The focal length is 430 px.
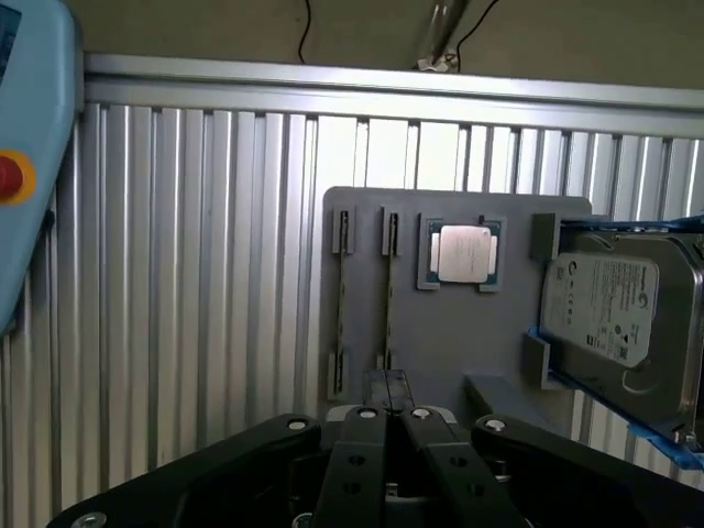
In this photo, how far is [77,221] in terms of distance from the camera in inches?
13.39

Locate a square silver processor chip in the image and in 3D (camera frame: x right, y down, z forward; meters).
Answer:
(462, 252), at (0.083, -0.012, 0.322)

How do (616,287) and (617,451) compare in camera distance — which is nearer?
(616,287)

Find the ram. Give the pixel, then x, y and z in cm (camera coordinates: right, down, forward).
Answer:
(389,292), at (3.0, 1.8, 33.2)

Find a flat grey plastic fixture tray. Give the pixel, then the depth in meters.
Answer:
[462,342], 0.342 meters

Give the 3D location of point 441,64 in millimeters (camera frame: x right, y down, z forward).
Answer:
(163, -369, 775)

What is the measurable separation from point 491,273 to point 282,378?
0.605ft

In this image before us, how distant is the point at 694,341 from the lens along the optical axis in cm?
19.4

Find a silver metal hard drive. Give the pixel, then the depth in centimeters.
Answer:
[617,315], 24.3 centimeters

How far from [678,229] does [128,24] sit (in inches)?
55.22

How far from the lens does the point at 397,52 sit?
117.1 centimetres

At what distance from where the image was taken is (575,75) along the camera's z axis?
117.7 cm

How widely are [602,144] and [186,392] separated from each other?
1.272ft

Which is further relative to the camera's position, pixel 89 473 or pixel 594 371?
pixel 89 473

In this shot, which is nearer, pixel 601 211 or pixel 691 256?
pixel 691 256

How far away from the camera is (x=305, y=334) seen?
348mm

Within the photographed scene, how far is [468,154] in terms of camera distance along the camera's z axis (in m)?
0.338

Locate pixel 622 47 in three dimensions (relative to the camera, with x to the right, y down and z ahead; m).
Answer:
(0.748, -0.611, 1.182)

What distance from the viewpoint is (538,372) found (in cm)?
31.4

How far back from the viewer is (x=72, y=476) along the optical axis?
0.357 meters

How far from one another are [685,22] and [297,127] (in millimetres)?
1407
